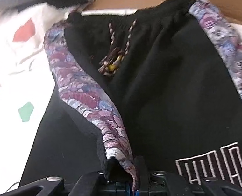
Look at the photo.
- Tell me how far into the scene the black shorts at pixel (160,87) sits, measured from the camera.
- Roughly 35.2 centimeters.
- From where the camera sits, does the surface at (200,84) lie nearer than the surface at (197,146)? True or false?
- False.
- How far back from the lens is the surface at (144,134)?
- Roughly 31.7 centimeters.
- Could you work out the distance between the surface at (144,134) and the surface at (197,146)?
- Roughly 7.3 centimeters.
